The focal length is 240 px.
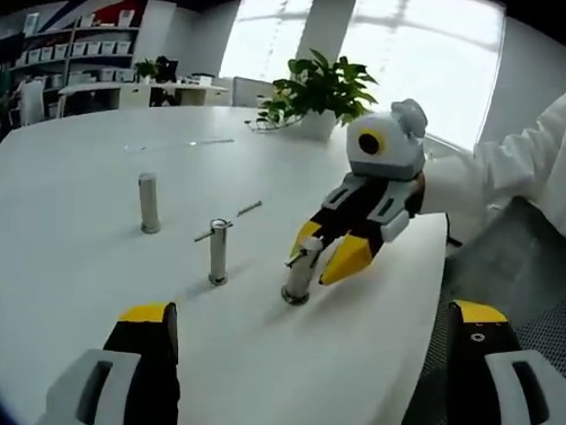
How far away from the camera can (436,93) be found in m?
1.812

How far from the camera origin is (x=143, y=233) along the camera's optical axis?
0.240 metres

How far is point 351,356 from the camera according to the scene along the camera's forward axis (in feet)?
0.543

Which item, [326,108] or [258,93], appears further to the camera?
[258,93]

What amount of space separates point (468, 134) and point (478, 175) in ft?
7.504

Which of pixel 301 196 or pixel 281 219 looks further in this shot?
pixel 301 196

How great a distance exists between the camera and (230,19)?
133.13 inches

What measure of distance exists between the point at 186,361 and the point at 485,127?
2588 millimetres

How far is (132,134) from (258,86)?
1.459 meters

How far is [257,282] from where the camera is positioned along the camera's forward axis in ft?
0.737

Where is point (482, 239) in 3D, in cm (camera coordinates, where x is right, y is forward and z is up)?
(29.2, 26.2, -4.5)

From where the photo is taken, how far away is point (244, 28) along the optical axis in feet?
10.728

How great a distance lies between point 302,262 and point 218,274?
0.079 meters

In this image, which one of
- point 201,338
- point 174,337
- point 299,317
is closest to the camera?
point 174,337

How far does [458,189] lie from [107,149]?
2.090 ft

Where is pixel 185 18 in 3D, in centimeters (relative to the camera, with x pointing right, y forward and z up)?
(-240.9, 379.2, 435.7)

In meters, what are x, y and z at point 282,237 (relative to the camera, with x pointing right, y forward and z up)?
(-0.001, 0.297, -0.031)

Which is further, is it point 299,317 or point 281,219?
point 281,219

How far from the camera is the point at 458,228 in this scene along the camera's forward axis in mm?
1975

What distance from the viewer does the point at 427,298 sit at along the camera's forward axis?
9.36 inches

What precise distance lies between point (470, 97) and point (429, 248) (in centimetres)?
232.6

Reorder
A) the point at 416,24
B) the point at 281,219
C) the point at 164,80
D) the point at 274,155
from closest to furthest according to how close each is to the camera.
the point at 281,219
the point at 274,155
the point at 416,24
the point at 164,80

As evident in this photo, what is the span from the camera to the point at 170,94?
354.3cm
